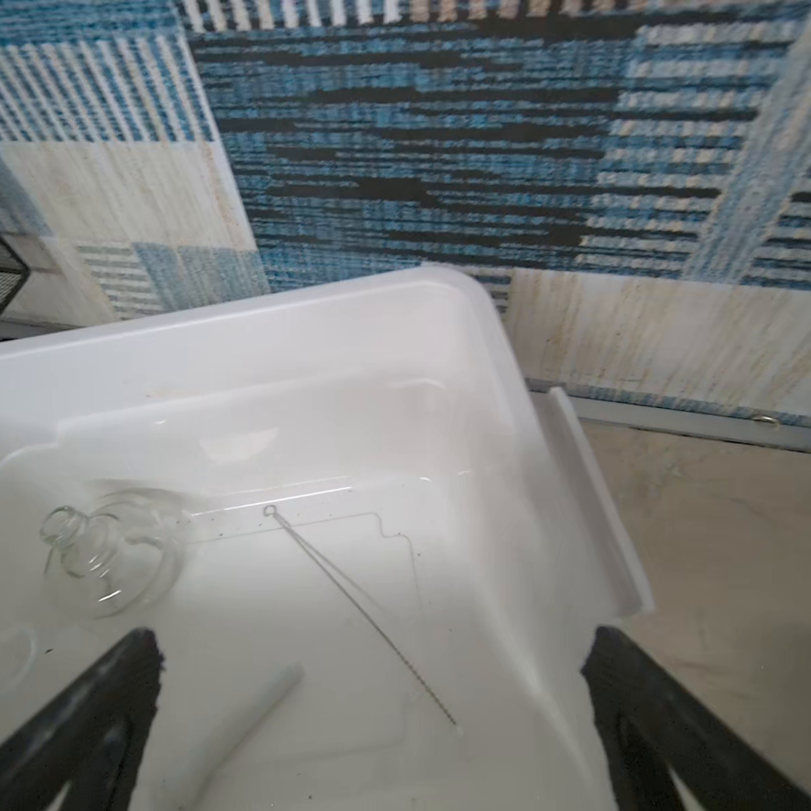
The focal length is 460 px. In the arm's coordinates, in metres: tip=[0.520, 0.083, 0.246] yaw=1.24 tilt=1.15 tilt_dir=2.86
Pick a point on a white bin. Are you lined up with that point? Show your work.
White bin: pixel (339, 401)
Where the gripper would land if lowered straight down: (414, 746)
Error right in the image ≈ -0.032 m
Error up in the image ≈ 0.160 m
Image right, in the arm's axes = (cos(yaw), sin(yaw)) = (cos(1.24), sin(1.24)) = (0.325, 0.946)
Image up, in the arm's axes = (-sin(yaw), cos(yaw)) = (-0.946, 0.325)
Move = error right · image right + error up · image up = -0.032 · (0.325, 0.946) + 0.160 · (-0.946, 0.325) = (-0.162, 0.022) m
Goal = tip + move = (0.520, 0.083) + (-0.162, 0.022) = (0.358, 0.105) m
Length of the move = √((-0.162)² + 0.022²) = 0.163 m
Lined up (within 0.02 m)? 0.163 ≥ 0.02, so no
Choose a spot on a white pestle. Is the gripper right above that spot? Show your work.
White pestle: pixel (186, 775)
Where the gripper would land if lowered straight down: (414, 746)
Error right in the image ≈ -0.135 m
Error up in the image ≈ -0.011 m
Image right, in the arm's axes = (cos(yaw), sin(yaw)) = (cos(1.24), sin(1.24)) = (0.325, 0.946)
Image up, in the arm's axes = (-sin(yaw), cos(yaw)) = (-0.946, 0.325)
Move = error right · image right + error up · image up = -0.135 · (0.325, 0.946) + (-0.011) · (-0.946, 0.325) = (-0.033, -0.131) m
Goal = tip + move = (0.520, 0.083) + (-0.033, -0.131) = (0.487, -0.048) m
Length of the move = √((-0.033)² + (-0.131)²) = 0.135 m
Lined up (within 0.02 m)? 0.135 ≥ 0.02, so no
